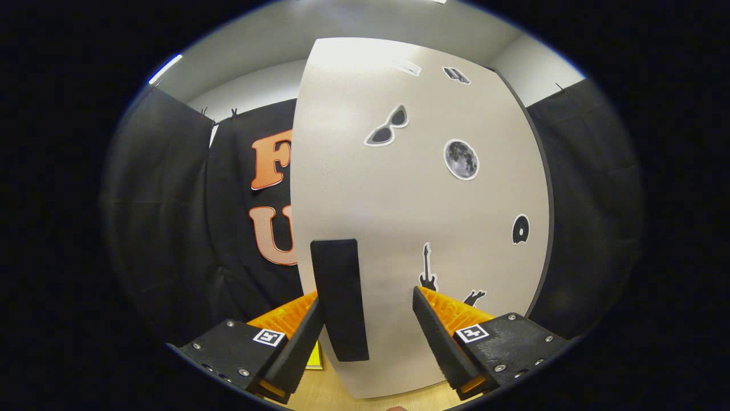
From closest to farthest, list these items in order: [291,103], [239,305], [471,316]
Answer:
[471,316] < [239,305] < [291,103]

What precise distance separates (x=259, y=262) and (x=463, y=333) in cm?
88.4

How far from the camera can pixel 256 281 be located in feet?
2.35

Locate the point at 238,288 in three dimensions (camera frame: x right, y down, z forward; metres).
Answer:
(-0.642, 0.424, 0.676)

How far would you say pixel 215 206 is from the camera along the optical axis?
0.71m

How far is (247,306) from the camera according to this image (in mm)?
671

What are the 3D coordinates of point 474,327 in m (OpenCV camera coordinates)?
(0.055, 0.069, 0.069)

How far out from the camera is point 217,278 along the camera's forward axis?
63.0cm

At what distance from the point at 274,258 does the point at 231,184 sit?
47.5cm

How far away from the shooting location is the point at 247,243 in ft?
2.38

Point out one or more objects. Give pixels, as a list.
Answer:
- black upright handle [339, 299]
- round moon [461, 159]
- guitar [427, 269]

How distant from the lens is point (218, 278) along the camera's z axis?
633 millimetres

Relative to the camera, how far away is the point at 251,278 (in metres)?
0.72

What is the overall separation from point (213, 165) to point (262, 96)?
2.196ft

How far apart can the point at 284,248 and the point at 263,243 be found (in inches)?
4.54

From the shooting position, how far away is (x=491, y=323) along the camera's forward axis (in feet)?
0.22

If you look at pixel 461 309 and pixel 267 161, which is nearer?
pixel 461 309

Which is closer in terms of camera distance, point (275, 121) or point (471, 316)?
point (471, 316)
